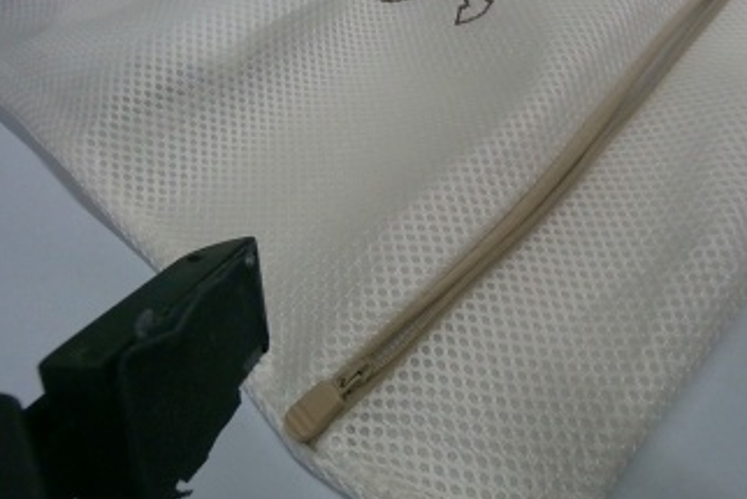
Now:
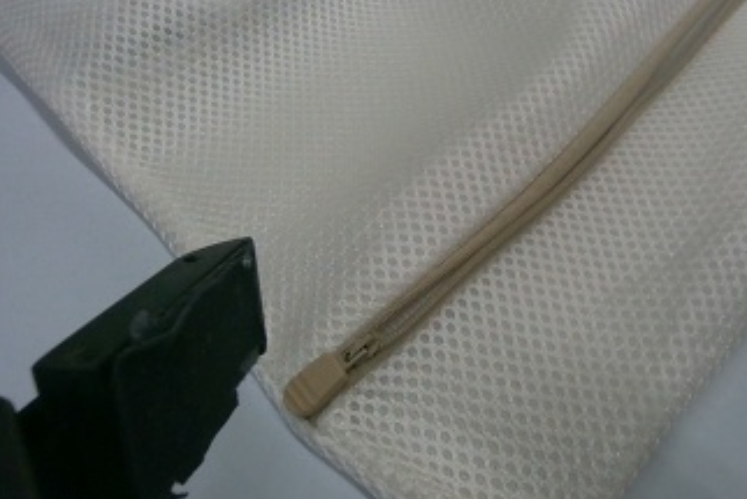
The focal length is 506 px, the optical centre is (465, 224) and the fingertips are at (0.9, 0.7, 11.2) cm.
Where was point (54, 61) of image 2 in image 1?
[66, 123]
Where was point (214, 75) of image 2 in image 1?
[213, 127]
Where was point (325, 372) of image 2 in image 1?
[323, 398]
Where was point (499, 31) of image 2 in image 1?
[475, 72]
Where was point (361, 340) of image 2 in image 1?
[355, 366]
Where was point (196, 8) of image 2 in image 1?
[195, 66]
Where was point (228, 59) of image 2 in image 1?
[225, 111]
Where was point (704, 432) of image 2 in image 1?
[679, 437]
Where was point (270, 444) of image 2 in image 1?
[273, 469]
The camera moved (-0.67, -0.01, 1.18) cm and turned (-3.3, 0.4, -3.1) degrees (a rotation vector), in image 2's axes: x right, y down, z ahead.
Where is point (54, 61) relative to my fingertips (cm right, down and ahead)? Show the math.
In image 1: (66, 123)
Lens distortion: small
With the camera's turn undone = (66, 123) rotated by (3.3, -0.4, 3.1) degrees = (61, 70)
Disparity in y = 70 - 61 = 9 px, too small to triangulate
Depth by eye: about 19.3 cm
Right of the camera = (x - centre x) * depth / focal length = (54 - 465) * 19.3 / 506 = -15.7 cm
Down from the camera = (y - centre y) * depth / focal length = (61 - 224) * 19.3 / 506 = -6.2 cm
From the fingertips = (right, down, depth) - fingertips = (-15.7, -6.2, 19.3) - (0.9, 0.7, 11.2) = (-16.6, -6.9, 8.1) cm
Would the fingertips close on that exact spot? no
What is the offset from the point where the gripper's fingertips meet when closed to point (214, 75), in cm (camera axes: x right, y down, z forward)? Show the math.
In image 1: (213, 127)
Lens distortion: small
With the camera's turn undone = (213, 127) rotated by (3.3, -0.4, 3.1) degrees = (212, 82)
Disparity in y = 82 - 75 = 7 px, too small to triangulate
Depth by eye: about 19.7 cm
Right of the camera = (x - centre x) * depth / focal length = (214 - 465) * 19.7 / 506 = -9.8 cm
Down from the camera = (y - centre y) * depth / focal length = (75 - 224) * 19.7 / 506 = -5.8 cm
From the fingertips = (right, down, depth) - fingertips = (-9.8, -5.8, 19.7) - (0.9, 0.7, 11.2) = (-10.7, -6.5, 8.5) cm
Would the fingertips close on that exact spot? no
